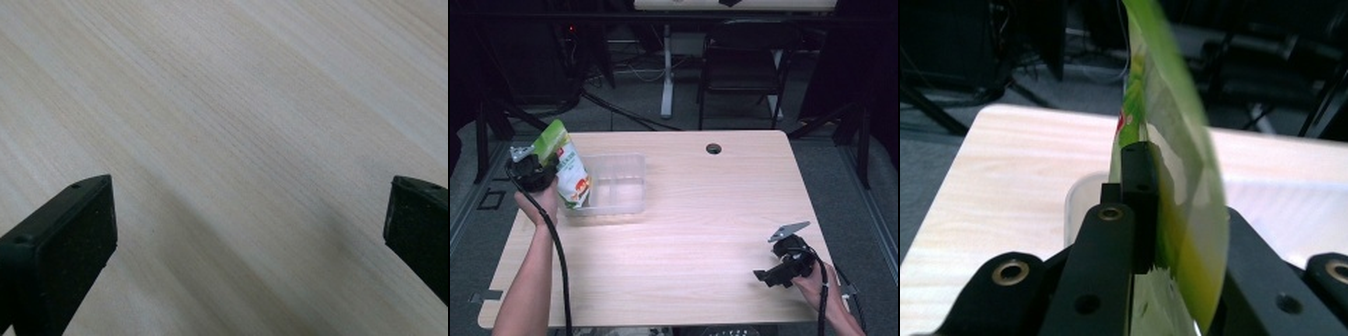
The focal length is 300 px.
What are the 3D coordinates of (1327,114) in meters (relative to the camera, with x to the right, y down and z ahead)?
(0.974, -0.258, 1.437)

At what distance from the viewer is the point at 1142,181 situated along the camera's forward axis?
3.48 inches

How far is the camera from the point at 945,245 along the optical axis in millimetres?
236

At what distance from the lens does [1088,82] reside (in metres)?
1.652

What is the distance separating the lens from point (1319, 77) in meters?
1.210

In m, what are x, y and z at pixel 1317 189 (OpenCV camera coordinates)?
(0.145, 0.016, 0.225)

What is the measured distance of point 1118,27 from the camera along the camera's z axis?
5.706 feet

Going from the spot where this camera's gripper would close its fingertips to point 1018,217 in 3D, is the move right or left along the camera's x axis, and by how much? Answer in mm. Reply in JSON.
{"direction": "left", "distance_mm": 103}

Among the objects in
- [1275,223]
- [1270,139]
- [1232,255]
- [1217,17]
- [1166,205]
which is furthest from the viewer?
[1217,17]

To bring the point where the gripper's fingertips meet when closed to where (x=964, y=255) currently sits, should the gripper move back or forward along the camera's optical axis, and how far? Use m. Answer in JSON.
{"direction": "forward", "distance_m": 0.122}

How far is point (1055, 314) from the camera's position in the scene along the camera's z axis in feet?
0.160

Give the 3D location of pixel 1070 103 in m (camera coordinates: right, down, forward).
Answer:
(-0.261, -0.315, 1.475)

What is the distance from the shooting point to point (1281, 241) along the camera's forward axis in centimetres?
26.5

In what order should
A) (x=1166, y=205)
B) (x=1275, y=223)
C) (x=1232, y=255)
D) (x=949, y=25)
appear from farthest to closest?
(x=949, y=25)
(x=1275, y=223)
(x=1166, y=205)
(x=1232, y=255)

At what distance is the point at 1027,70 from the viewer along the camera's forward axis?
1606mm

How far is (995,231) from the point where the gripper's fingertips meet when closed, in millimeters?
190

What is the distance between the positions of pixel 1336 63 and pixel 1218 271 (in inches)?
60.65

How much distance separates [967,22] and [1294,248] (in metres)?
1.291

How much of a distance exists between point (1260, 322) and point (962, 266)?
0.234 m

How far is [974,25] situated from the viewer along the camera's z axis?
1147 mm

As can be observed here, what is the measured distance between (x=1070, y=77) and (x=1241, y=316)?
1705mm

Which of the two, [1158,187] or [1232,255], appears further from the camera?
[1158,187]

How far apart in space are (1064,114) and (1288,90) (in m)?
0.976

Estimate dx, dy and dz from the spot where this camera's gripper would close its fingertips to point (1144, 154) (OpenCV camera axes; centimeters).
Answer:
(-0.4, -0.7, -0.8)

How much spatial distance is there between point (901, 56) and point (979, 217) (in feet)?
4.091

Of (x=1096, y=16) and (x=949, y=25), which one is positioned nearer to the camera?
(x=949, y=25)

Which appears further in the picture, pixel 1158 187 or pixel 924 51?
pixel 924 51
